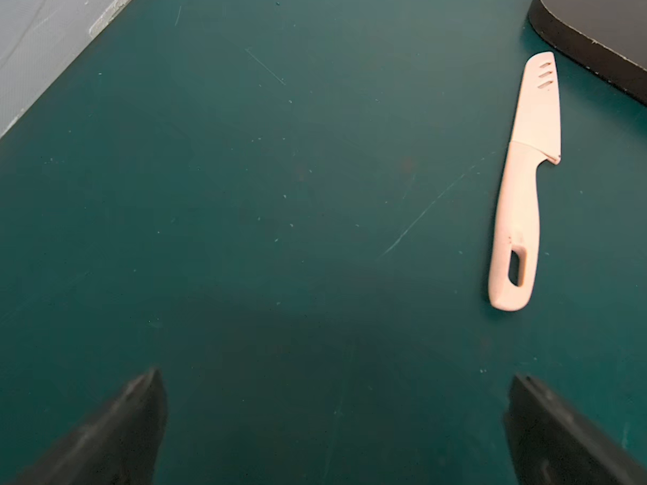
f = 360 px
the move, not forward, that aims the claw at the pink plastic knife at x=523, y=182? The offset is 10.4 cm right and 0.3 cm up.
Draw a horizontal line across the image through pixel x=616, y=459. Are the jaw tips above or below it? In the image, the jaw tips are above pixel x=616, y=459.
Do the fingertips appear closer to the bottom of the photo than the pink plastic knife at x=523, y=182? Yes.
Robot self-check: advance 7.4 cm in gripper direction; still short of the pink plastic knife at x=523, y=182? Yes
